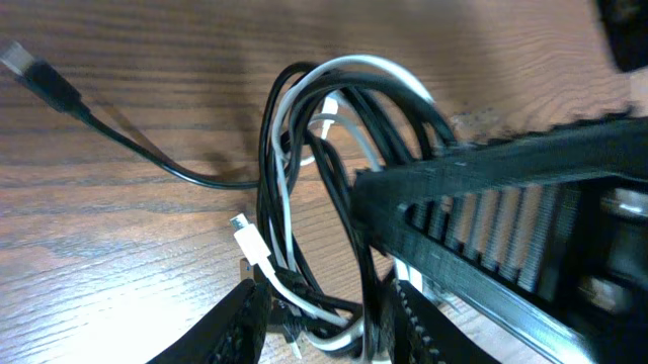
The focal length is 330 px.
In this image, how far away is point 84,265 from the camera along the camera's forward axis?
0.524 ft

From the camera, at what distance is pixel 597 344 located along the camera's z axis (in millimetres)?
71

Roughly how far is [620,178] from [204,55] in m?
0.194

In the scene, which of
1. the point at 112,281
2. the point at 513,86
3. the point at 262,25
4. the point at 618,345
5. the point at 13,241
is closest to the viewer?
the point at 618,345

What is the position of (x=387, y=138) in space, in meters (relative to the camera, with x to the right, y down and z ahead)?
(0.018, -0.013, 0.097)

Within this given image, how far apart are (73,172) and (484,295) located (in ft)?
0.594

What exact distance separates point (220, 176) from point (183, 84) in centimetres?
5.5

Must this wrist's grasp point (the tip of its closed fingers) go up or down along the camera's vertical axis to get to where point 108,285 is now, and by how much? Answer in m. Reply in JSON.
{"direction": "down", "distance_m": 0.019}

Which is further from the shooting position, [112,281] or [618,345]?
[112,281]

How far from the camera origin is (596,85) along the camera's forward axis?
0.521 metres

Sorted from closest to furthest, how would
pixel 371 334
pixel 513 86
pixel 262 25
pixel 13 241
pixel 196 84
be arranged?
1. pixel 371 334
2. pixel 13 241
3. pixel 196 84
4. pixel 262 25
5. pixel 513 86

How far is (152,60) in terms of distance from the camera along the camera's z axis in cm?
17.4

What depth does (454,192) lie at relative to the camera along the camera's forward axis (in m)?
0.083

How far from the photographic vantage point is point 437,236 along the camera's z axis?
88 millimetres

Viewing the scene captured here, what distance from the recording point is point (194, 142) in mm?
187

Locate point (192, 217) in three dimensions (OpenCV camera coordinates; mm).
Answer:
(-76, 20, 187)

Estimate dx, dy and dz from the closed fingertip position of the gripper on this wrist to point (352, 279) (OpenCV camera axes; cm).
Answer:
(2.1, 4.1, 15.8)

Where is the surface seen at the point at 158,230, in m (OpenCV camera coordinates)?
(-0.091, 0.026, 0.178)

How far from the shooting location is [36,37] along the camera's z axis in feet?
0.488

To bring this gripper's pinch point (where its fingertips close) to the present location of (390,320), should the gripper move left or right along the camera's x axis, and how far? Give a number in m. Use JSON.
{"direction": "right", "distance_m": 0.019}

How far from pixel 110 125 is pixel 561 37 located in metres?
0.545

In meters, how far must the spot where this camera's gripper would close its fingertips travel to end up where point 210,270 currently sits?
0.120

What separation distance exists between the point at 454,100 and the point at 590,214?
26.5cm

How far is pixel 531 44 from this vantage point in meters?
0.402

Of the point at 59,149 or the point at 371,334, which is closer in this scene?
the point at 371,334

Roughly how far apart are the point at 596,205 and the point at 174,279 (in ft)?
0.618

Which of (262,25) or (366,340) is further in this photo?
(262,25)
